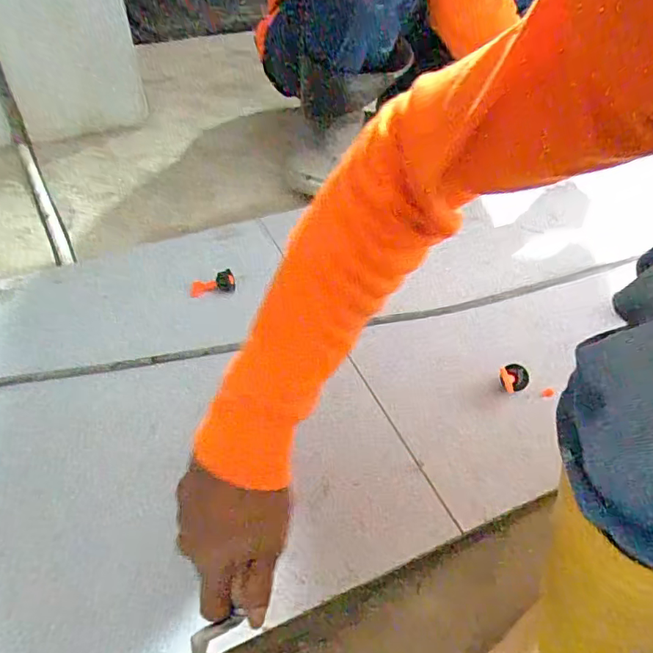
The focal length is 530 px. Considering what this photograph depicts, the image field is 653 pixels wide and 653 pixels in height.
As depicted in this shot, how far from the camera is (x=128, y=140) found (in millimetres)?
1141

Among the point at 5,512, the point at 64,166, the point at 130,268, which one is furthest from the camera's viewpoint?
the point at 64,166

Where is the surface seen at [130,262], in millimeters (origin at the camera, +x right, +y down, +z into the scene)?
(-313, -103, 841)

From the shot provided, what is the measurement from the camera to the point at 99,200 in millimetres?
997

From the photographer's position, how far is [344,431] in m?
0.608

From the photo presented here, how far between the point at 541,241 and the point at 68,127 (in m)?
0.985

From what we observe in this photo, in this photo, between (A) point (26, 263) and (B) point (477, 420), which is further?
(A) point (26, 263)

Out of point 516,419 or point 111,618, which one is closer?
point 111,618

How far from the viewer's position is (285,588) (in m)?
0.485

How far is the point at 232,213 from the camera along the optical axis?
3.829 feet

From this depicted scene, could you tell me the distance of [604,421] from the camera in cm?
23.0

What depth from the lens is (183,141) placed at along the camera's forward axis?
117.6cm

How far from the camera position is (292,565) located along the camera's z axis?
1.626ft

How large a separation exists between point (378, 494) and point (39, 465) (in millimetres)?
368

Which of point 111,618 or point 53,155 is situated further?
point 53,155

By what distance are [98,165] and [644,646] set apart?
1152 mm

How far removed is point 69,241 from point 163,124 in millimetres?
399

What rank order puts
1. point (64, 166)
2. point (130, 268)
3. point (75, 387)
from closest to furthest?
point (75, 387)
point (130, 268)
point (64, 166)

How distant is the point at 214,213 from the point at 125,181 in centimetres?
19.1

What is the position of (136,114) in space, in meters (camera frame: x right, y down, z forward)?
(-0.406, -0.451, 1.121)

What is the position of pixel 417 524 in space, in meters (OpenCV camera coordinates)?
(0.094, 0.204, 0.543)

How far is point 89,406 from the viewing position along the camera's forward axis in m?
0.619

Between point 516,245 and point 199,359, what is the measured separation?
0.529 meters
